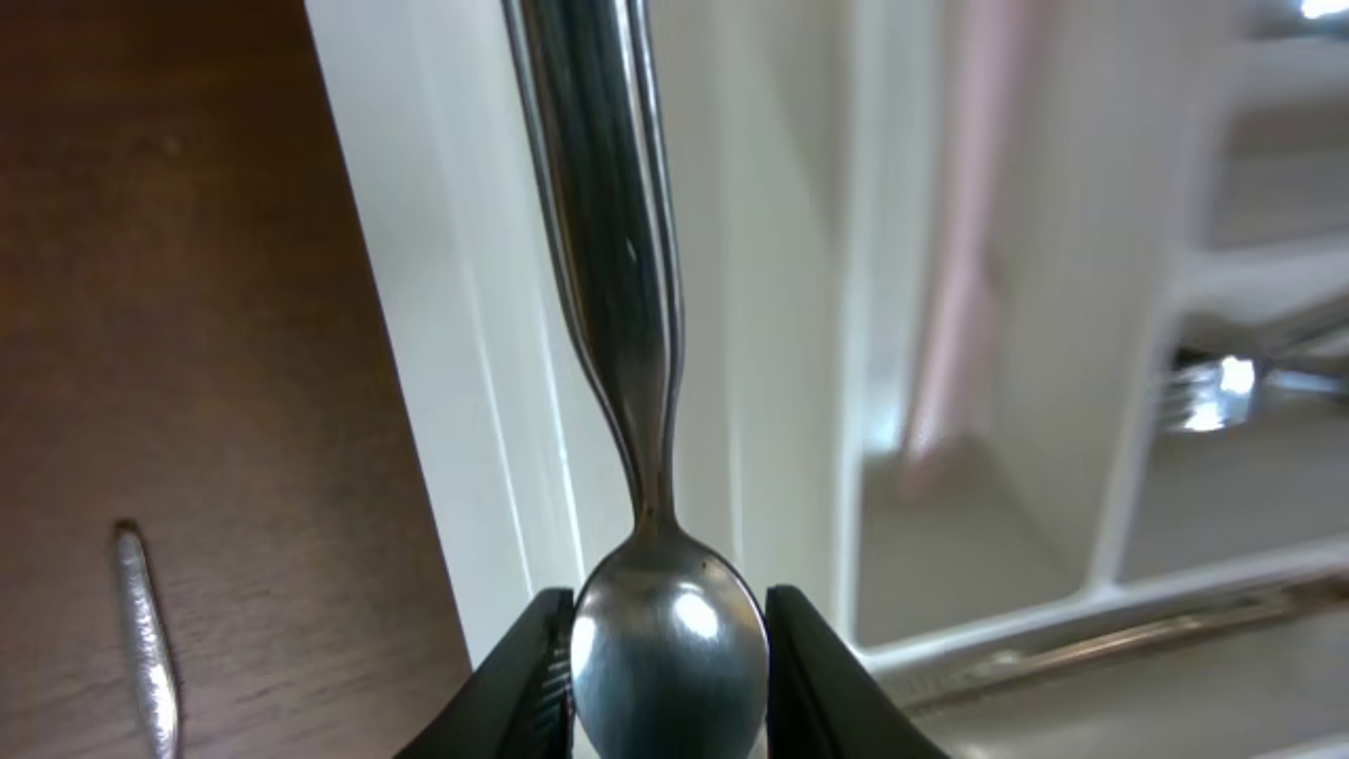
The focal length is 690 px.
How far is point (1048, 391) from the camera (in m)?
0.219
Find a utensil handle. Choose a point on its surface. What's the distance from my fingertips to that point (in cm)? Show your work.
Where the fingertips would meet: at (670, 623), depth: about 9.5 cm
Utensil handle: at (578, 39), depth: about 7.5 cm
Ahead = object depth - fingertip depth = 7.5 - 9.5 = -2.0 cm
Right of the fingertips: about -1.0 cm
Down from the fingertips: about -7.2 cm
Total distance = sqrt(ahead^2 + right^2 + down^2) = sqrt((-2.0)^2 + (-1.0)^2 + (-7.2)^2) = 7.5 cm
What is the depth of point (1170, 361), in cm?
22.5
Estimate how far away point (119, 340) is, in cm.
16.0
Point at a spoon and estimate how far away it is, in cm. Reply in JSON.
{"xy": [667, 633], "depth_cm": 8.5}
